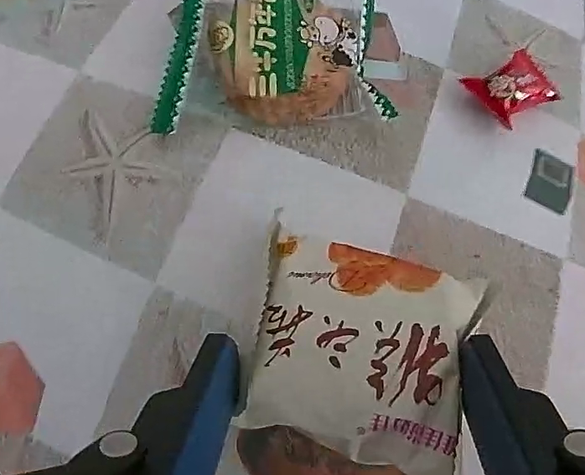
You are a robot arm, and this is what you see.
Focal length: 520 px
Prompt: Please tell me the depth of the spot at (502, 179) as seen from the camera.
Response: 0.185 m

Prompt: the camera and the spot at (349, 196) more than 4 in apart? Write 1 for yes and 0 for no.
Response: 1

